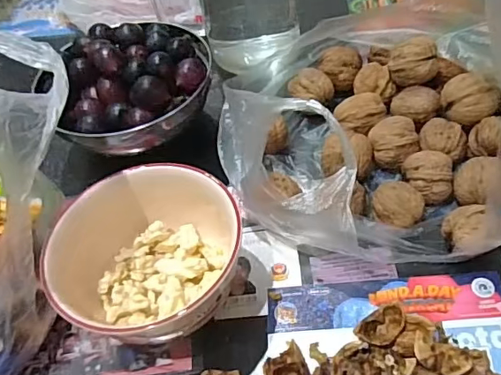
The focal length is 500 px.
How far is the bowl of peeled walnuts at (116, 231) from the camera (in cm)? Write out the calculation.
Edge pixels: (42, 253), (240, 253)
True span ≈ 12.7 cm
Span in the image = 240 - 42 = 198 px
Depth = focal length * true span / span in the image = 500 * 12.7 / 198 = 32.1 cm
